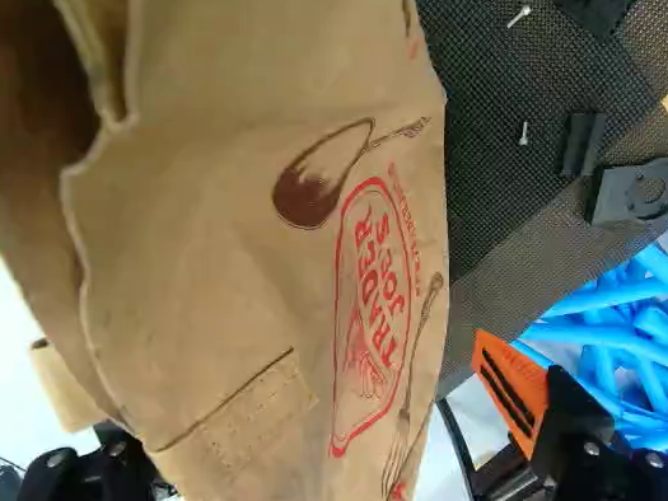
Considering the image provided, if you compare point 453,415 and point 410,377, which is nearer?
point 410,377

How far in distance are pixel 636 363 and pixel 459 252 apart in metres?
1.155

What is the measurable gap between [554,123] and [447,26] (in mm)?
145

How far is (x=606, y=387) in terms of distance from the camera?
3.259 ft

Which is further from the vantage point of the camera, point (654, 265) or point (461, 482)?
point (461, 482)

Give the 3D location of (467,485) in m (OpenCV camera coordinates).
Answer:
(0.440, 0.773, 0.920)

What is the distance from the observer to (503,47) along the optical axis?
0.946ft

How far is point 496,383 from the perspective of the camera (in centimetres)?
14.2

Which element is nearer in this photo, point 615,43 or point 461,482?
point 615,43

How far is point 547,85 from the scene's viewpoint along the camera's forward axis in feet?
0.968

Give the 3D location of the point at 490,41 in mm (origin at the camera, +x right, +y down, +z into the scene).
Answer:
(148, -196, 288)

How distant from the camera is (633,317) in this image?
90.8 centimetres

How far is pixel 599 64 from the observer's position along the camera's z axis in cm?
28.3

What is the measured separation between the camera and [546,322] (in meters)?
0.955

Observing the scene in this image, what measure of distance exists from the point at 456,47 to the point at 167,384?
0.349 m

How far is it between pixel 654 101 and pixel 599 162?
7.1cm

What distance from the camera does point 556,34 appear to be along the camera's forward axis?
0.916 feet

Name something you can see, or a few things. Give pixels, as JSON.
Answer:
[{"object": "bag", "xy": [239, 223]}]
